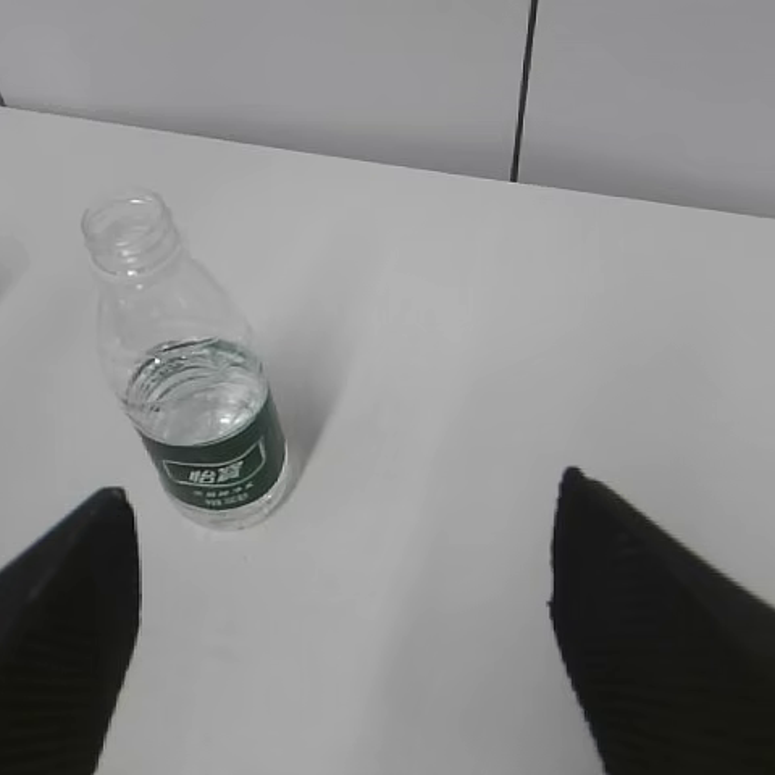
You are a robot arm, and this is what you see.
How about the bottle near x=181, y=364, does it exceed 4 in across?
No.
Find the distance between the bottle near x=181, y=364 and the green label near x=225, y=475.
2.4 in.
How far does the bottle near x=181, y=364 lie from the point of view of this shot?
11.6 in.
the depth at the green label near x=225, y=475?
13.1 in.
